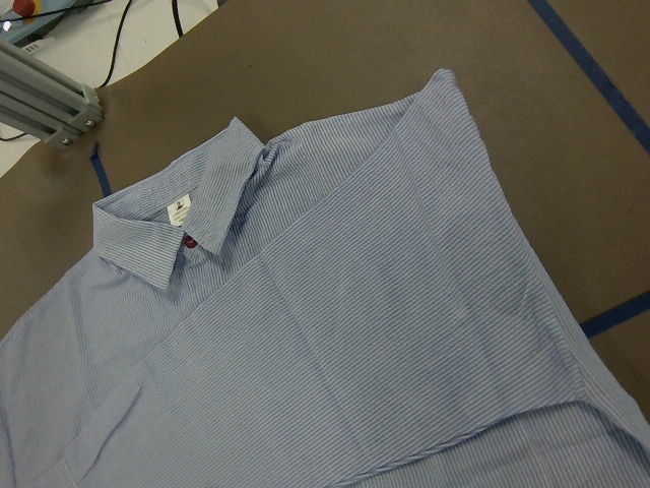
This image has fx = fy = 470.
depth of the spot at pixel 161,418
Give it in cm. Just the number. 38.5
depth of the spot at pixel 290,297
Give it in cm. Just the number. 36.3
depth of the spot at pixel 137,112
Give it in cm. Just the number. 46.3
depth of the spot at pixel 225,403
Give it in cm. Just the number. 36.6
